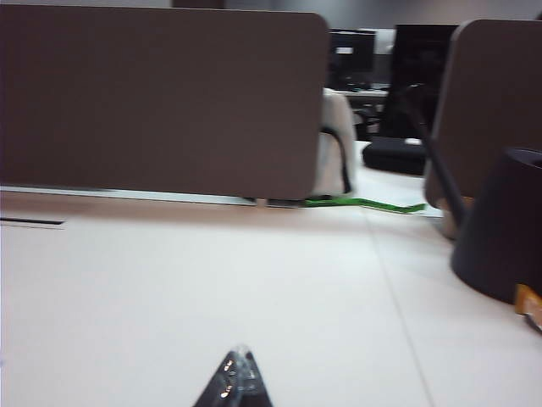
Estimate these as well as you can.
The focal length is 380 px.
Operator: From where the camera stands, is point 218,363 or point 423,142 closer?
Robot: point 218,363
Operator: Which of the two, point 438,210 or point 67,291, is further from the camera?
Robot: point 438,210
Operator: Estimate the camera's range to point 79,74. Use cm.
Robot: approximately 67.2 cm
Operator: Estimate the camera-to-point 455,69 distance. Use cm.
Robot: approximately 63.1 cm
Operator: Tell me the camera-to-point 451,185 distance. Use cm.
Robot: approximately 59.6 cm
